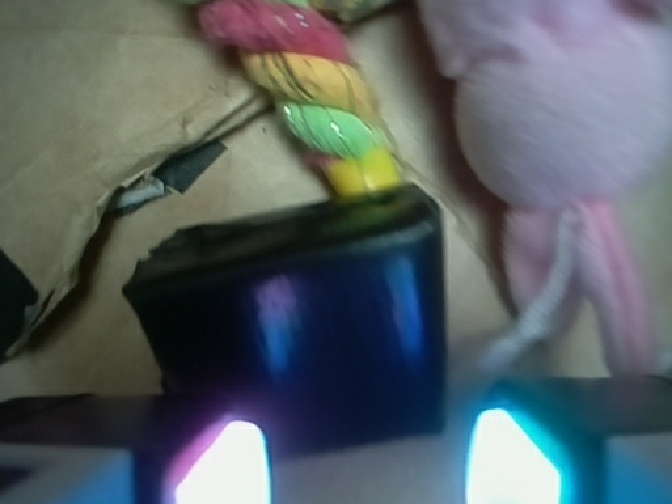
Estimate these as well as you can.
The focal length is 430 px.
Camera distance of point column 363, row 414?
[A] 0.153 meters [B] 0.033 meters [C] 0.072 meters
[C]
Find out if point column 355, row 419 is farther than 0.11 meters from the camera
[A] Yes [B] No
[B]
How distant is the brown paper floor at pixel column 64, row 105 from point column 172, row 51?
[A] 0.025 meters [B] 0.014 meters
[A]
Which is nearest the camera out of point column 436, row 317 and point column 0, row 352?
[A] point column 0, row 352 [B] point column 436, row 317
[B]
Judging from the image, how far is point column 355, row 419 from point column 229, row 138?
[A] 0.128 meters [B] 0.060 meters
[B]
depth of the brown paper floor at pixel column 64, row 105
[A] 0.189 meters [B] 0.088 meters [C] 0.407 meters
[B]
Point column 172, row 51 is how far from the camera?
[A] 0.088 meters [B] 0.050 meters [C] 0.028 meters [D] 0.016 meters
[A]
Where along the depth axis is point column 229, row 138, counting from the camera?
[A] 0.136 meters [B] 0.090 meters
[B]
